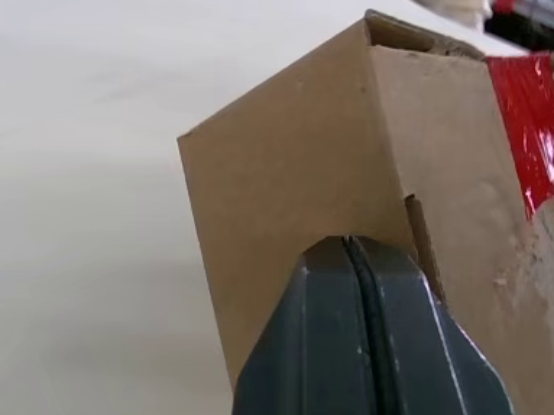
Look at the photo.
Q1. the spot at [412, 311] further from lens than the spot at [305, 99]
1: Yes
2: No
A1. 2: No

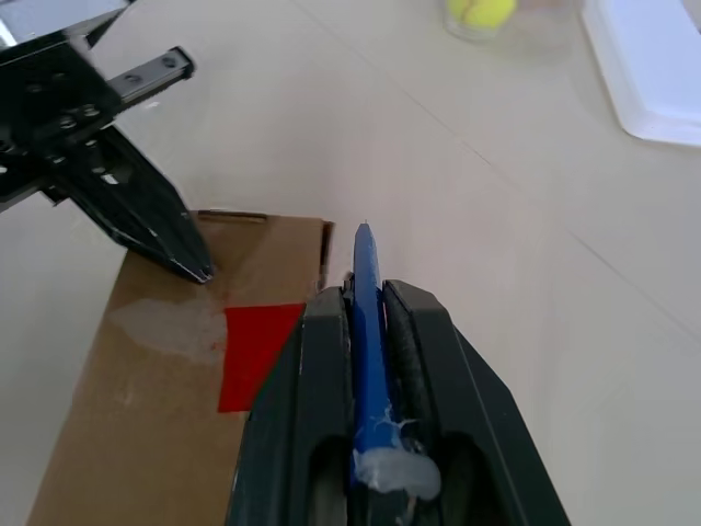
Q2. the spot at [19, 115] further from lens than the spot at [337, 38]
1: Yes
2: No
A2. 2: No

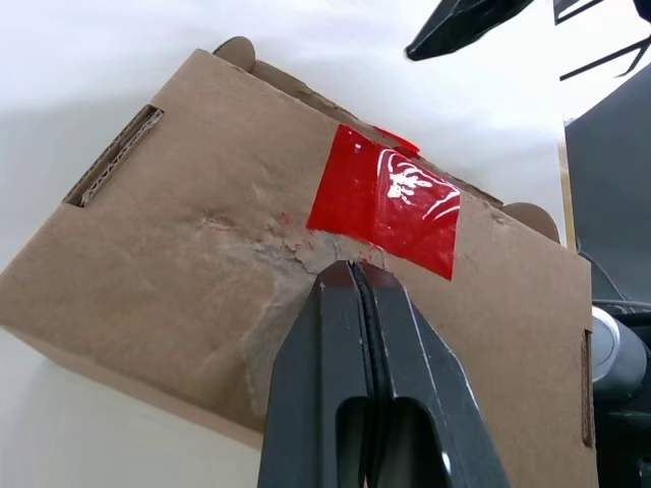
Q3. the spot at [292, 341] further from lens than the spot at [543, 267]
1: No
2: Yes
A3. 1: No

